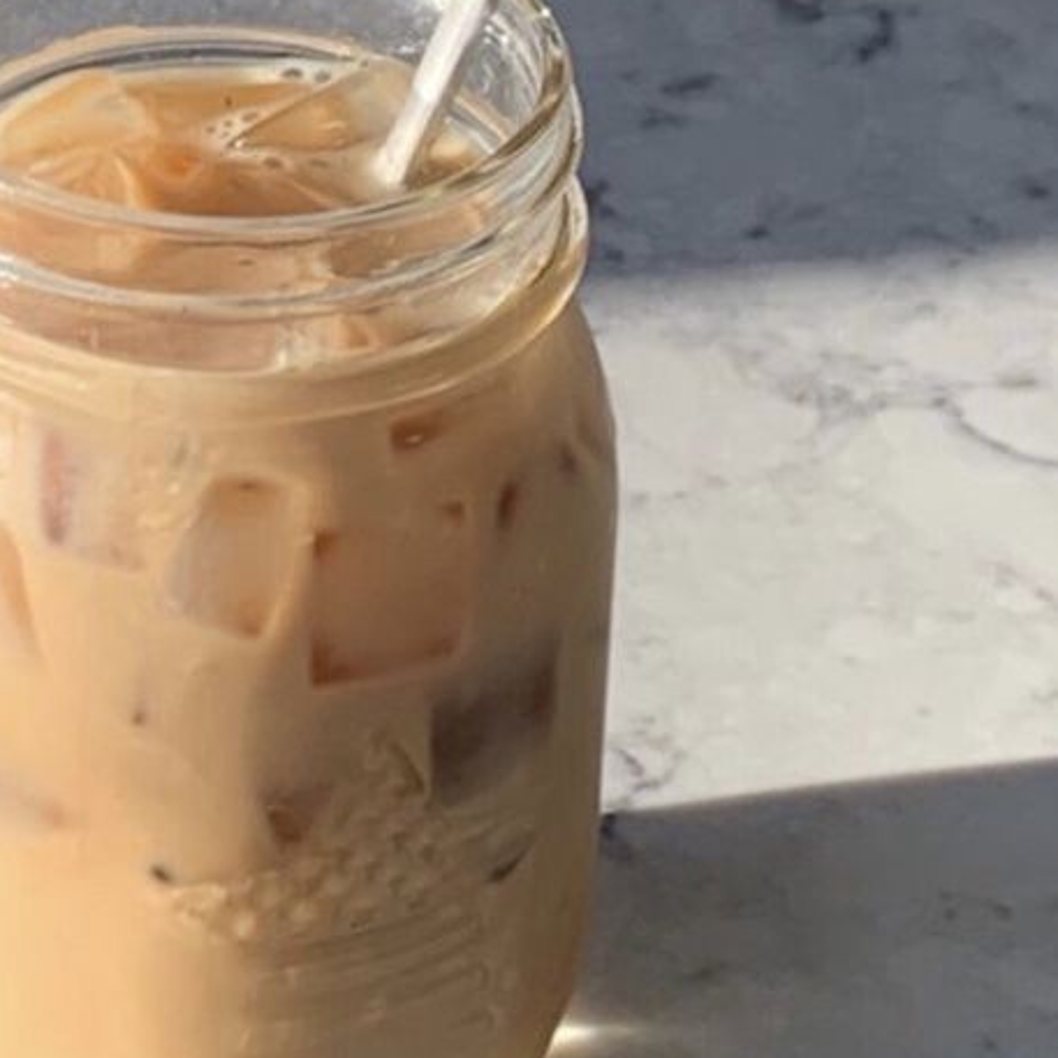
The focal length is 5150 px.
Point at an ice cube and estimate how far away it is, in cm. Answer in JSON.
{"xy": [237, 556], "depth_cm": 50.1}
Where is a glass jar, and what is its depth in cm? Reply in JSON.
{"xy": [216, 603], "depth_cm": 50.2}
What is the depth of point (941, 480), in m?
0.667
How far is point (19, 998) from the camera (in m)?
0.536
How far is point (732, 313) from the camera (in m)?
0.704
